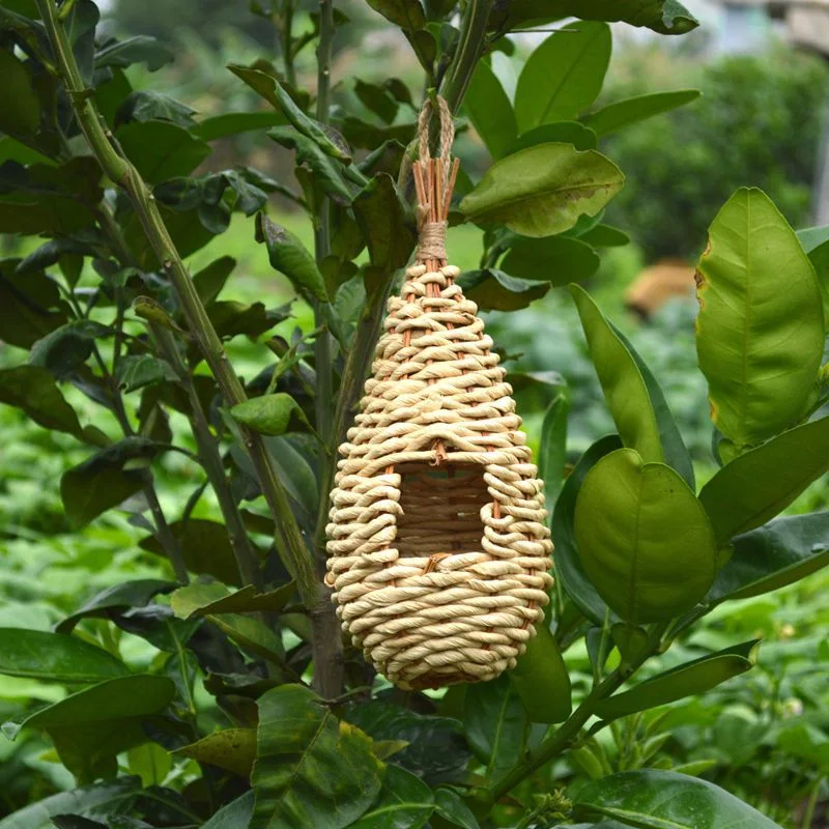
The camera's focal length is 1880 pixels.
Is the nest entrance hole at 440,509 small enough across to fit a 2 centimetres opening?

no

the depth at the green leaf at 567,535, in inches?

around 31.0 inches

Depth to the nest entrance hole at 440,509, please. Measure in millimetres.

around 734 millimetres

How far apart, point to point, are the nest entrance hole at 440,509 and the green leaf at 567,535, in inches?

around 3.0 inches

